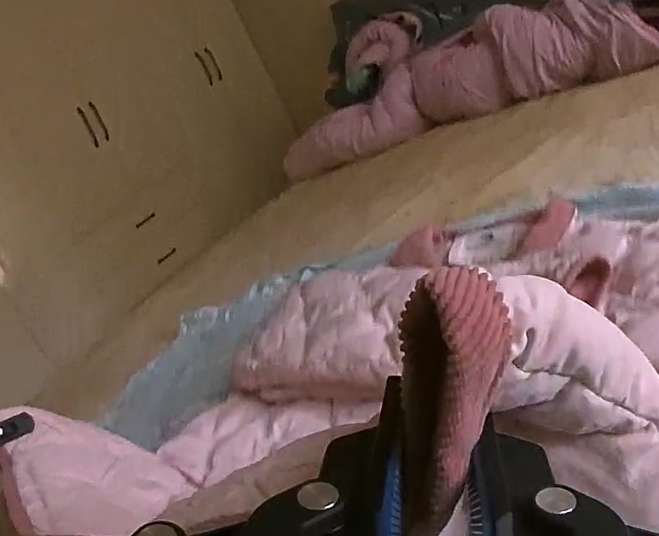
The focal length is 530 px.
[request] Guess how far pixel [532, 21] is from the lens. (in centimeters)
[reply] around 123.5cm
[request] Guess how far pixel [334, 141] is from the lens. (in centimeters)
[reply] around 172.7cm
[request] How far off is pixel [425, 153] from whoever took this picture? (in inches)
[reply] around 53.2in
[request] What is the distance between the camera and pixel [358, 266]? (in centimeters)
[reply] around 79.6cm
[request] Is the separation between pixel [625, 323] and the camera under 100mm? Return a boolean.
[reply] false
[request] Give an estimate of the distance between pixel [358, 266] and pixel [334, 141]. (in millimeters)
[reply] around 1022mm
